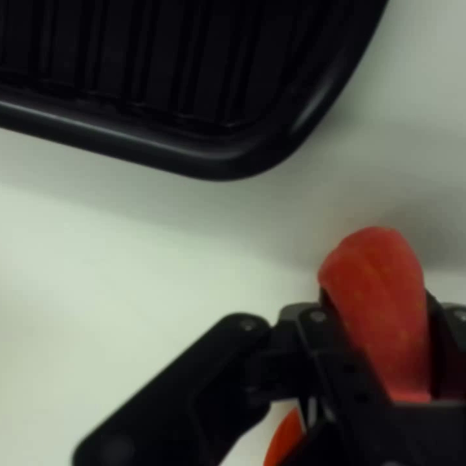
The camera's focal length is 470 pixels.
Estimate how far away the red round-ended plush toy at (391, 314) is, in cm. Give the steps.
Physical span ≈ 5.4 cm
Opposite edges: (348, 235), (431, 386)
Span in the image = √((431 − 348)² + (386 − 235)²) = 172 px
Depth = focal length × physical span / span in the image = 470 × 5.4 / 172 = 14.8 cm
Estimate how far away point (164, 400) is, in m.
0.094
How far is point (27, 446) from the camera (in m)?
0.222
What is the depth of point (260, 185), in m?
0.177
